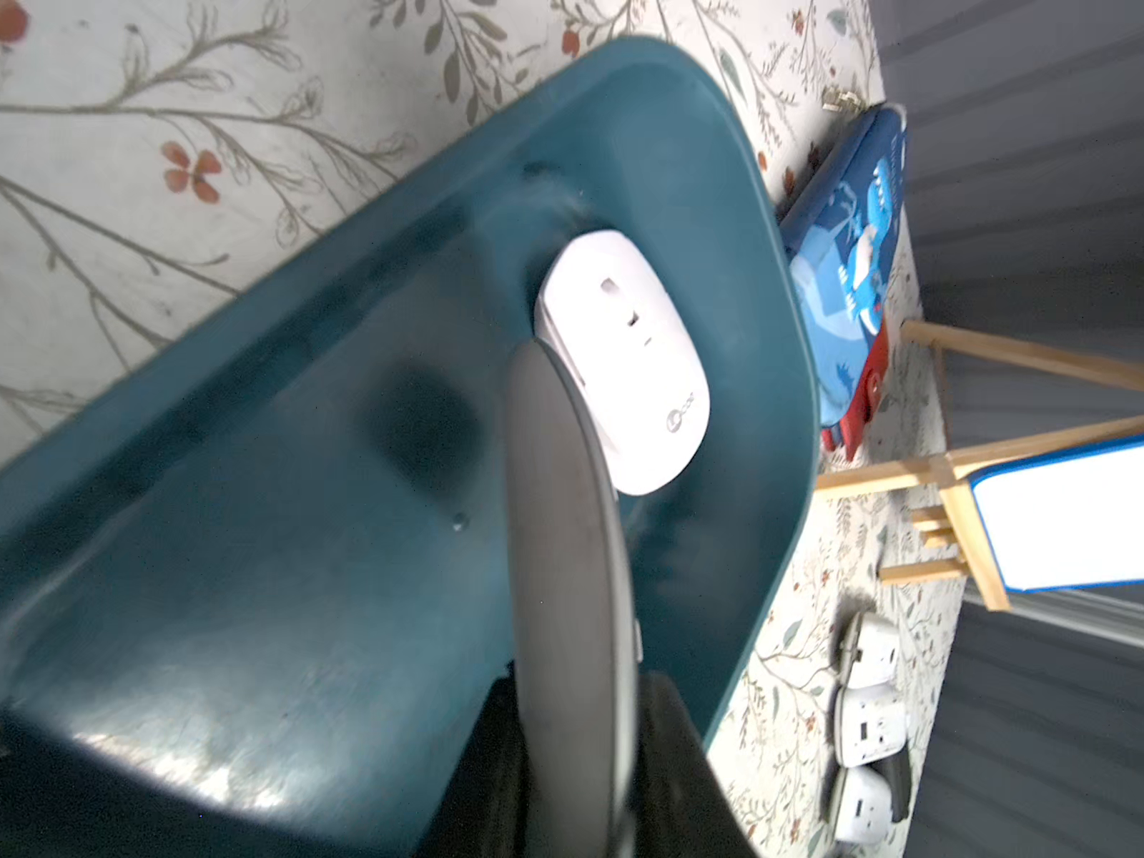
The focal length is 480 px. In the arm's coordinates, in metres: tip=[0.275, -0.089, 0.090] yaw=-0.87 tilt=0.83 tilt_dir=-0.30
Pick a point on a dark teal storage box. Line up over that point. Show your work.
Dark teal storage box: pixel (259, 558)
Spot straight below the gripper: (416, 592)
Error right in the image ≈ -0.041 m
Error up in the image ≈ 0.019 m
Image right, in the arm's axes = (cos(yaw), sin(yaw)) = (cos(-0.87), sin(-0.87)) = (0.645, -0.764)
Image up, in the arm's axes = (-sin(yaw), cos(yaw)) = (0.764, 0.645)
Move = error right · image right + error up · image up = -0.041 · (0.645, -0.764) + 0.019 · (0.764, 0.645) = (-0.012, 0.044) m
New position = tip + move = (0.275, -0.089) + (-0.012, 0.044) = (0.263, -0.045) m
Length of the move = √((-0.012)² + 0.044²) = 0.046 m
Already lined up (within 0.02 m)? 0.046 ≥ 0.02, so no
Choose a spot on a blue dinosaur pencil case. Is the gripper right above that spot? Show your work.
Blue dinosaur pencil case: pixel (846, 244)
Spot straight below the gripper: (416, 592)
Error right in the image ≈ 0.237 m
Error up in the image ≈ 0.137 m
Image right, in the arm's axes = (cos(yaw), sin(yaw)) = (cos(-0.87), sin(-0.87)) = (0.645, -0.764)
Image up, in the arm's axes = (-sin(yaw), cos(yaw)) = (0.764, 0.645)
Move = error right · image right + error up · image up = 0.237 · (0.645, -0.764) + 0.137 · (0.764, 0.645) = (0.258, -0.093) m
New position = tip + move = (0.275, -0.089) + (0.258, -0.093) = (0.533, -0.182) m
Length of the move = √(0.258² + (-0.093)²) = 0.274 m
Lined up (within 0.02 m)? 0.274 ≥ 0.02, so no
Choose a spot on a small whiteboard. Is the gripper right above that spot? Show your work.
Small whiteboard: pixel (1115, 513)
Spot straight below the gripper: (416, 592)
Error right in the image ≈ 0.390 m
Error up in the image ≈ -0.012 m (measured parallel to the ground, though from here the point appears above the landing spot)
Image right, in the arm's axes = (cos(yaw), sin(yaw)) = (cos(-0.87), sin(-0.87)) = (0.645, -0.764)
Image up, in the arm's axes = (-sin(yaw), cos(yaw)) = (0.764, 0.645)
Move = error right · image right + error up · image up = 0.390 · (0.645, -0.764) + (-0.012) · (0.764, 0.645) = (0.242, -0.306) m
New position = tip + move = (0.275, -0.089) + (0.242, -0.306) = (0.517, -0.395) m
Length of the move = √(0.242² + (-0.306)²) = 0.390 m
Lined up (within 0.02 m)? 0.390 ≥ 0.02, so no
